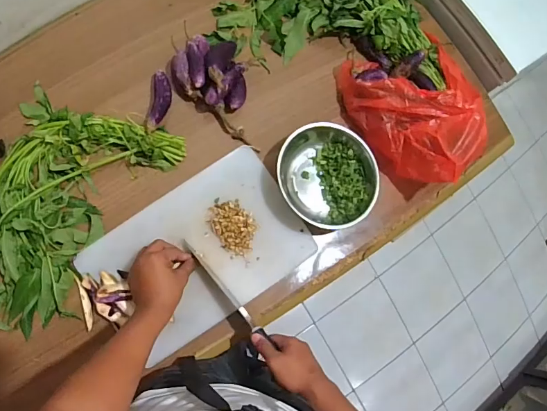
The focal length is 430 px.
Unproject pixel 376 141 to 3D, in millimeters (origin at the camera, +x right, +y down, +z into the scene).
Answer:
(196, -122, 782)

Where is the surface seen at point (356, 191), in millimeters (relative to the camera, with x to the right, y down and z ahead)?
(150, -28, 761)

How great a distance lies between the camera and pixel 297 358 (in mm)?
596

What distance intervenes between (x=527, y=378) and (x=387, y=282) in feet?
2.738

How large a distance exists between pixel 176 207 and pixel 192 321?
19.4cm

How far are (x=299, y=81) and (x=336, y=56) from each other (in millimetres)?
110

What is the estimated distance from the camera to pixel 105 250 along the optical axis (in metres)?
0.665

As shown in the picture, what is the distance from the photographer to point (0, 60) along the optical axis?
2.284 ft

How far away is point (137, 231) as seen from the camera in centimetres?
68.8

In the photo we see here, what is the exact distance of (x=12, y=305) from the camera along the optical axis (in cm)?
60.9

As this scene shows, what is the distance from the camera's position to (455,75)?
775 mm

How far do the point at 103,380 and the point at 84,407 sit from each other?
5.1 centimetres

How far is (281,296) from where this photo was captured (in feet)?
2.404

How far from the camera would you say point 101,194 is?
689 millimetres

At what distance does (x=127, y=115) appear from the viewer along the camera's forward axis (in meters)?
0.698

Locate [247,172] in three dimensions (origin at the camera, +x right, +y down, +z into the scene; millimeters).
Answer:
(-45, -57, 749)
